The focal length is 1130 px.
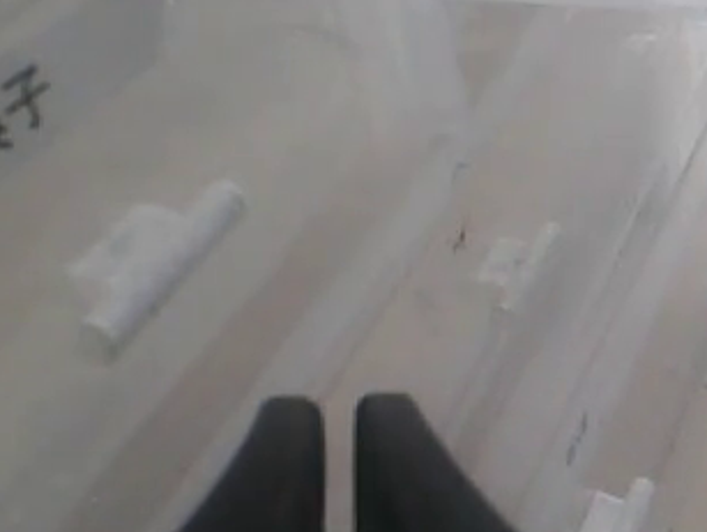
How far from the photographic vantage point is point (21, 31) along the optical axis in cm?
12.1

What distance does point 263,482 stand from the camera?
9.6 cm

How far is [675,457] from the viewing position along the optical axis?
319 mm

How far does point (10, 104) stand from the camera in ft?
0.402

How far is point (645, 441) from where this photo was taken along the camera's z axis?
0.318 metres
